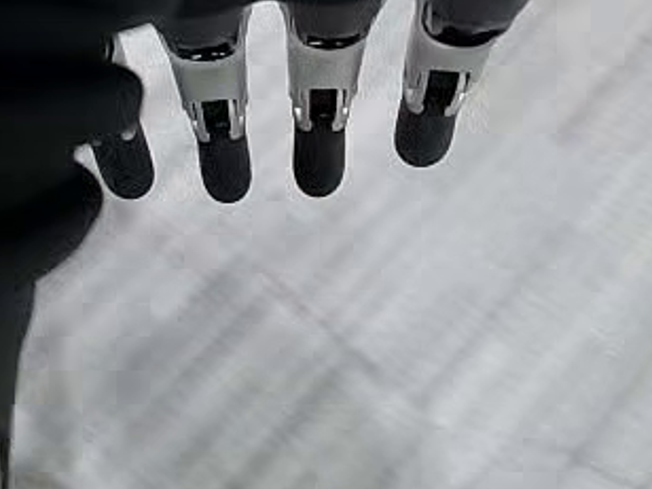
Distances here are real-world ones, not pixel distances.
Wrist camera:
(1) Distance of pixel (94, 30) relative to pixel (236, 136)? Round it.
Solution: 14 centimeters
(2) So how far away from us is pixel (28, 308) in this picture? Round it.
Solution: 7 centimeters
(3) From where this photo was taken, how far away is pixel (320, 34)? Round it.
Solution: 13 centimeters
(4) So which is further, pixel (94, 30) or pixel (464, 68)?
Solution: Pixel (464, 68)
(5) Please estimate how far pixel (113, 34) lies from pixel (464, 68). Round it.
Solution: 10 centimeters
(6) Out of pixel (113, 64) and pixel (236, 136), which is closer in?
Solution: Pixel (113, 64)
